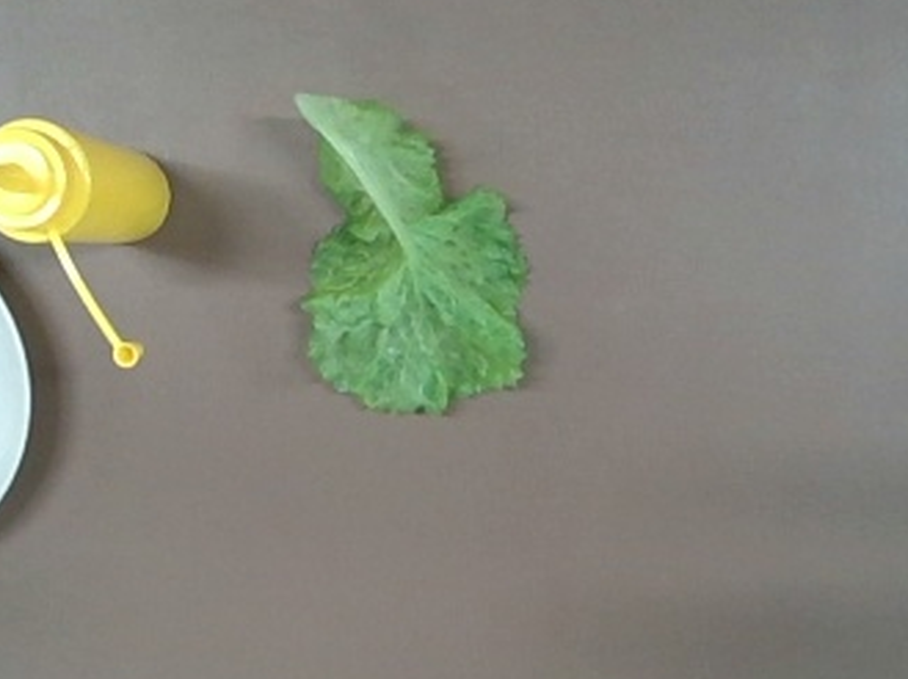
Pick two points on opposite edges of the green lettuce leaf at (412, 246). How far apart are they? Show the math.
Physical span ≈ 14.1 cm
Edges: (409, 128), (417, 409)
Span in pixels = √((417 − 409)² + (409 − 128)²) = 281 px
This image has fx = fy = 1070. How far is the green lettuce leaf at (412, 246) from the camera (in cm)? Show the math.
Depth = focal length × physical span / span in pixels = 1070 × 14.1 / 281 = 53.7 cm
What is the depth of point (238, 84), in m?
0.54
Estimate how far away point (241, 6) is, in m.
0.53
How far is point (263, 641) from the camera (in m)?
0.59
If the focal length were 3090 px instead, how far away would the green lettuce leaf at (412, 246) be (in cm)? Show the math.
Depth = focal length × physical span / span in pixels = 3090 × 14.1 / 281 = 155.0 cm
